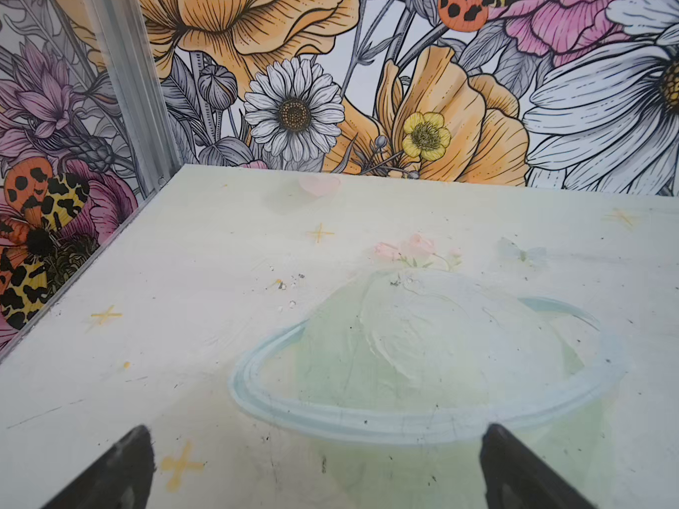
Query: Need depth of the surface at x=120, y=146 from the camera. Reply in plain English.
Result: The surface at x=120, y=146 has a depth from the camera of 40.7 cm.
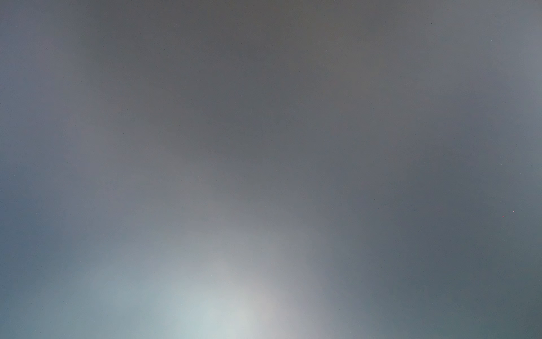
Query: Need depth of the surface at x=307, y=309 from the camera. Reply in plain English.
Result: The surface at x=307, y=309 has a depth from the camera of 3.3 cm.
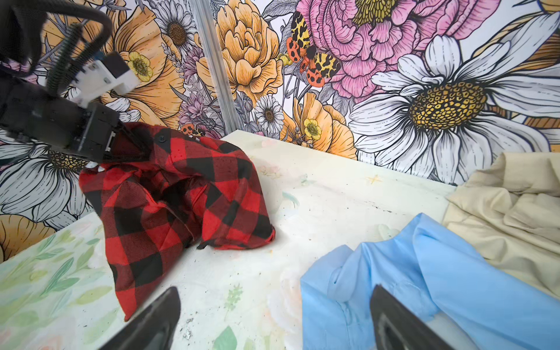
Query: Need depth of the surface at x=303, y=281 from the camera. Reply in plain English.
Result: The surface at x=303, y=281 has a depth from the camera of 26.6 cm.
